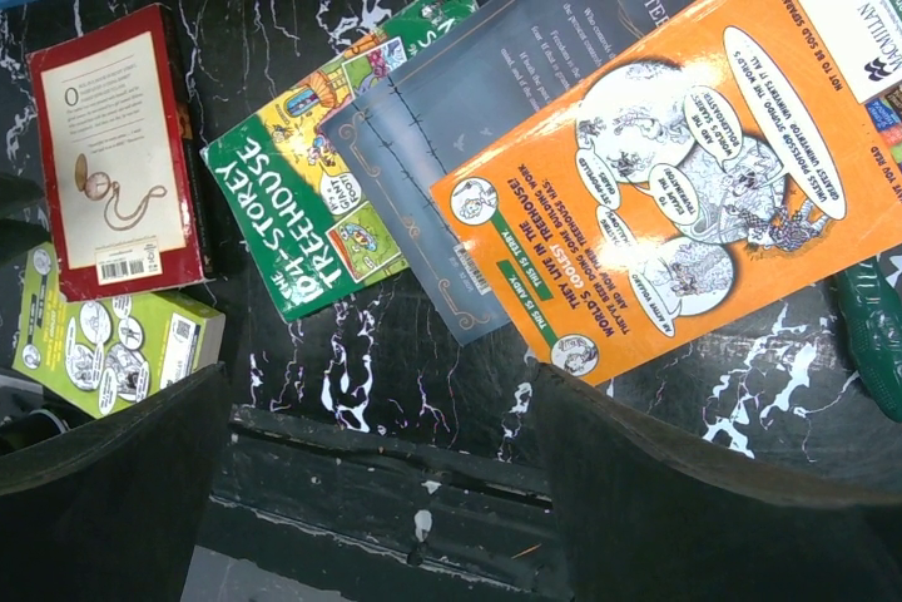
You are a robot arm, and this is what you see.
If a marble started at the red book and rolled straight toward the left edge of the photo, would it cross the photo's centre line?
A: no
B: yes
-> A
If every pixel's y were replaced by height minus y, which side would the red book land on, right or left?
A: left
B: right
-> A
